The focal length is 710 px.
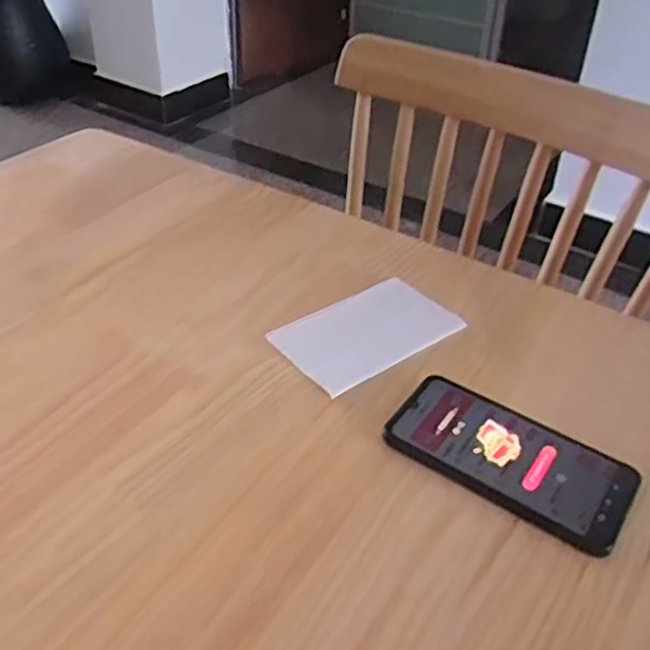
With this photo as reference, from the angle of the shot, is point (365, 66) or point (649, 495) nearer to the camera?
point (649, 495)

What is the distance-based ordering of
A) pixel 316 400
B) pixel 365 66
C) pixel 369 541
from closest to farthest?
pixel 369 541 → pixel 316 400 → pixel 365 66

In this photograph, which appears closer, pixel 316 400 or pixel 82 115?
pixel 316 400

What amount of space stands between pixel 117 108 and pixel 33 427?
243.4cm

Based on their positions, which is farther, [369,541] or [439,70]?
[439,70]

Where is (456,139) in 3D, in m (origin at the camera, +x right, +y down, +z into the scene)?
(0.143, -0.201, 0.764)

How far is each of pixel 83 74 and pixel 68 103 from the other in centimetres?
14.8

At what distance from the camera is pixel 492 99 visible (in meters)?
0.726

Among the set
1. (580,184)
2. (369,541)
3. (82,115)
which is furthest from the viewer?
(82,115)

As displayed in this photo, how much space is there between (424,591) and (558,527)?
0.093 meters

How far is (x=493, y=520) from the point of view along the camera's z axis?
44.4 centimetres

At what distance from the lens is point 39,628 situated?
37.1 cm

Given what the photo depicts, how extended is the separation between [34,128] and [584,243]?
2284 mm

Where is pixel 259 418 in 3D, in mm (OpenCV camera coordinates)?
(-45, 64, 489)

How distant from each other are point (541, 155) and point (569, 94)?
0.064 m

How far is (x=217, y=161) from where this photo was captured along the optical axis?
2527 mm

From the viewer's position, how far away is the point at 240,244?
65.2 centimetres

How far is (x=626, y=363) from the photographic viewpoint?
1.742ft

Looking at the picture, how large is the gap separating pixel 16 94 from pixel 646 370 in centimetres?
259.9

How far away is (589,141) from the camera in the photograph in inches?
27.26

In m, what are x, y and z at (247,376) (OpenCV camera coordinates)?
(-0.058, 0.038, 0.526)

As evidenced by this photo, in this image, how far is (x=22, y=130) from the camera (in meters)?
2.483

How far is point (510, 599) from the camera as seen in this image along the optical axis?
1.328 ft
